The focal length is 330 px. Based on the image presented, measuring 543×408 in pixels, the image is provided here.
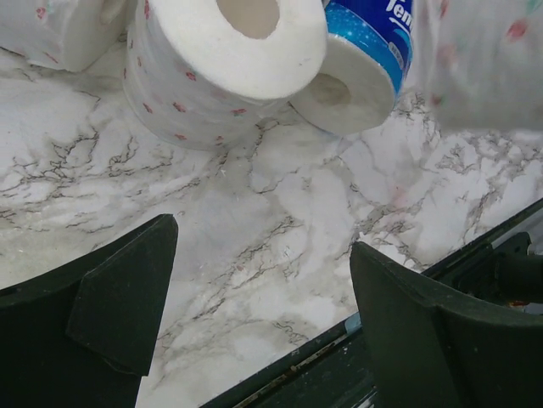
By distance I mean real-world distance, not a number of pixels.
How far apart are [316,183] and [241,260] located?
11.1cm

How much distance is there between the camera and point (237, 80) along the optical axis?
6.94 inches

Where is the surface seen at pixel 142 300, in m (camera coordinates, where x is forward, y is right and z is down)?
(0.112, -0.044, 0.031)

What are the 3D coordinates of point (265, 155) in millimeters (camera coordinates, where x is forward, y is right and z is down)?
(311, -8, -49)

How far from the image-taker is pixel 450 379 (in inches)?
2.71

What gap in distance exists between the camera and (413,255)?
0.395 meters

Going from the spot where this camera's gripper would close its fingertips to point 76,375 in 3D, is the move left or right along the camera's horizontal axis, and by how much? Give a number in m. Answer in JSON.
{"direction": "left", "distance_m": 0.038}

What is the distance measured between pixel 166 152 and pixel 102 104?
5.7 cm

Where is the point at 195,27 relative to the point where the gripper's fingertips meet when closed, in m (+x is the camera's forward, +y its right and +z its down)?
(0.019, -0.033, -0.110)

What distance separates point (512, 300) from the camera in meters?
0.442

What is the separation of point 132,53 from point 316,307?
0.259m

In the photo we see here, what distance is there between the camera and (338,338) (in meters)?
0.337

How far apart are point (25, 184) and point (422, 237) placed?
0.399m

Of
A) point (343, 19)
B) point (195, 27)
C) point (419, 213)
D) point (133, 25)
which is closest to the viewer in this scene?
point (195, 27)

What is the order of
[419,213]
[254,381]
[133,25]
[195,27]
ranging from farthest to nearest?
[419,213], [254,381], [133,25], [195,27]

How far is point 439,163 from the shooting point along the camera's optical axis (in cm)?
43.7

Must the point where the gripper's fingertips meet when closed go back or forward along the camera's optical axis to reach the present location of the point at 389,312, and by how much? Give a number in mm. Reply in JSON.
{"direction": "back", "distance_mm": 47}

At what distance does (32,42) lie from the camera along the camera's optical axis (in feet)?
0.630

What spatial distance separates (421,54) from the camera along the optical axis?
43.2cm

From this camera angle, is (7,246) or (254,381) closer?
(7,246)

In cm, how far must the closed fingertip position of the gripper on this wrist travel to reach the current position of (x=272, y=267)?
15.8

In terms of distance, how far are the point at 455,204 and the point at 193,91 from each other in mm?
392

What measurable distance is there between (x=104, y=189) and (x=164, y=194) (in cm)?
4.3

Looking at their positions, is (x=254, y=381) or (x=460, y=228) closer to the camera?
(x=254, y=381)

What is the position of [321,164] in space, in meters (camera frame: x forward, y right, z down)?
(0.342, 0.050, -0.045)

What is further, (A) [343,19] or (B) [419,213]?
(B) [419,213]

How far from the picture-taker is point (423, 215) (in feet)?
1.348
